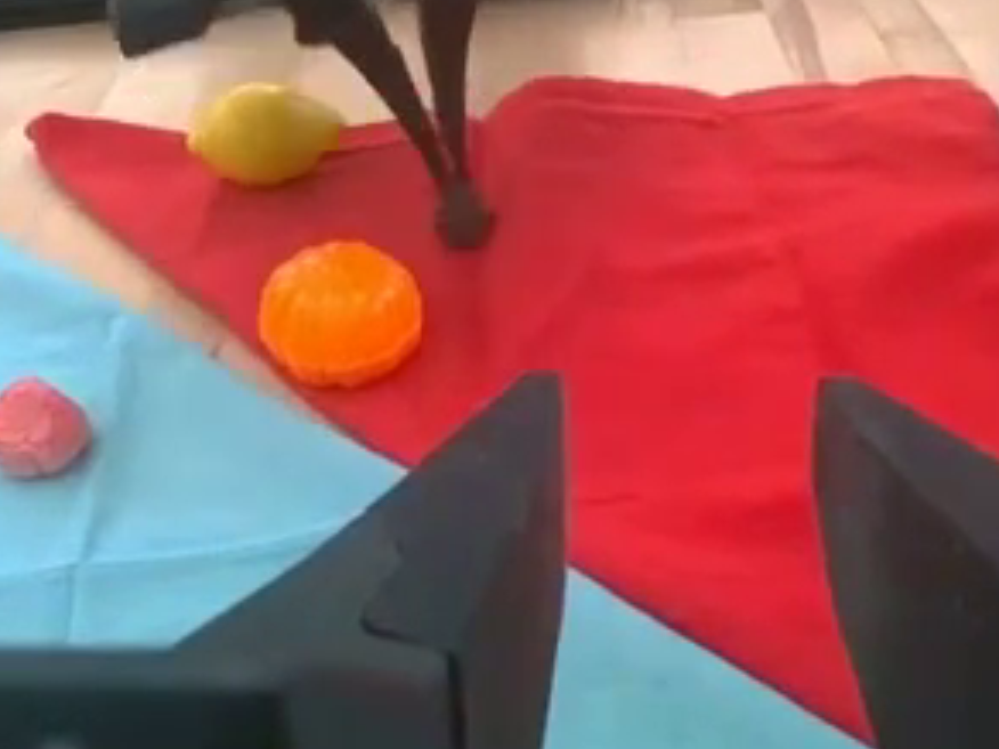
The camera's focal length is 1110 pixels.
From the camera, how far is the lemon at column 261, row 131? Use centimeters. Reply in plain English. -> The camera is separated from the lemon at column 261, row 131 by 44.9 centimeters.
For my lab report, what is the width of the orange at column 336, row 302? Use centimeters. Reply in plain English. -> The width of the orange at column 336, row 302 is 5.5 centimeters.
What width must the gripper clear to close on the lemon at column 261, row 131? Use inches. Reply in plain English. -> The physical width of the lemon at column 261, row 131 comes out to 1.9 inches.
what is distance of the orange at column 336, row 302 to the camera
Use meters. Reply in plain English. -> Measured from the camera, the orange at column 336, row 302 is 0.364 meters away.
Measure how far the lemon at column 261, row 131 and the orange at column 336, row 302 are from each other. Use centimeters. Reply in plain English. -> Between the lemon at column 261, row 131 and the orange at column 336, row 302, the distance is 11.9 centimeters.
